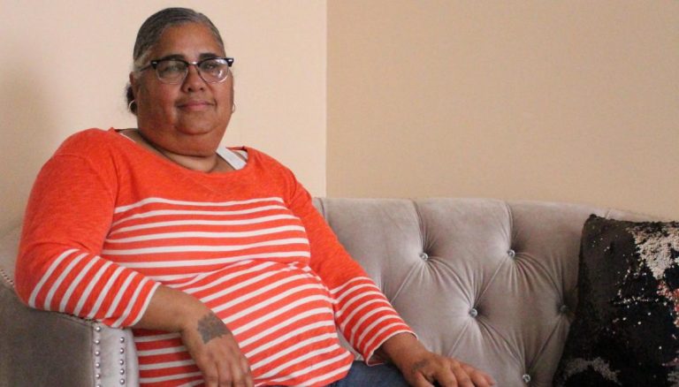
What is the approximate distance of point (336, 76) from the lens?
2.60m

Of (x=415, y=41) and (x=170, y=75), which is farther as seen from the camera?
(x=415, y=41)

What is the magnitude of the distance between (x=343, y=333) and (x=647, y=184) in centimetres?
103

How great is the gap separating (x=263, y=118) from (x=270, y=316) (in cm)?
117

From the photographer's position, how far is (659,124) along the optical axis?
2.01 m

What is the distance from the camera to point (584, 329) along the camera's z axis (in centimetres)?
156

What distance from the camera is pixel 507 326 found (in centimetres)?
171

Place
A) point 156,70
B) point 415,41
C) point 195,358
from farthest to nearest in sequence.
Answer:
point 415,41, point 156,70, point 195,358

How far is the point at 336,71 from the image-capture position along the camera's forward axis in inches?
102

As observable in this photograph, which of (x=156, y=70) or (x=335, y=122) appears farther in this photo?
(x=335, y=122)

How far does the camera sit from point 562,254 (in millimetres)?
1741

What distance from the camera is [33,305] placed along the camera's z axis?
1142 mm

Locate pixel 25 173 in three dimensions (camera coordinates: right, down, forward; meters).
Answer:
(-0.67, -0.04, 1.65)

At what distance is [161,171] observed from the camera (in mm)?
1345

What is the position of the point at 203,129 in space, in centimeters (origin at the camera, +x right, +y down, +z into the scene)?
(-25, -12, 144)

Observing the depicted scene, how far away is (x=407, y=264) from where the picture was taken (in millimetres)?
1764

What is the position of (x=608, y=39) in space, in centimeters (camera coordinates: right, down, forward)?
(72, -41, 207)

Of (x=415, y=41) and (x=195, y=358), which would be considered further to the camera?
(x=415, y=41)

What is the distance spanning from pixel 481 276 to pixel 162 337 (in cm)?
81

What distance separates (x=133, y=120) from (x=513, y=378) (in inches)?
43.3

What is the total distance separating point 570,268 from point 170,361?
3.08 ft

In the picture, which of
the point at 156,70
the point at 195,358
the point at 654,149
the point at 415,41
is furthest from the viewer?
the point at 415,41

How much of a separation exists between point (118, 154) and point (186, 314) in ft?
1.08
